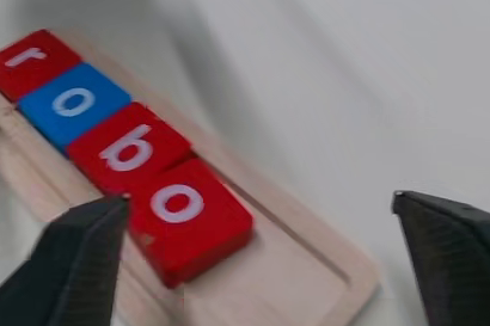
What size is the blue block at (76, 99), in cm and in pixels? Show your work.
Actual span ≈ 3.0 cm
Endpoints: (38, 128), (105, 78)
Span in pixels = √((105 - 38)² + (128 - 78)²) = 84 px
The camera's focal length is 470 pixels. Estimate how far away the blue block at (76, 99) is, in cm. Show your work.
Distance from the camera = focal length × actual span / span in pixels = 470 × 3.0 / 84 = 16.8 cm
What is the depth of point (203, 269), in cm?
13.5
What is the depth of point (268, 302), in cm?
13.3
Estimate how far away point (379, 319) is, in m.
0.13
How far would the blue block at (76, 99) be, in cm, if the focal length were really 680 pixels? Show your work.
Distance from the camera = focal length × actual span / span in pixels = 680 × 3.0 / 84 = 24.3 cm
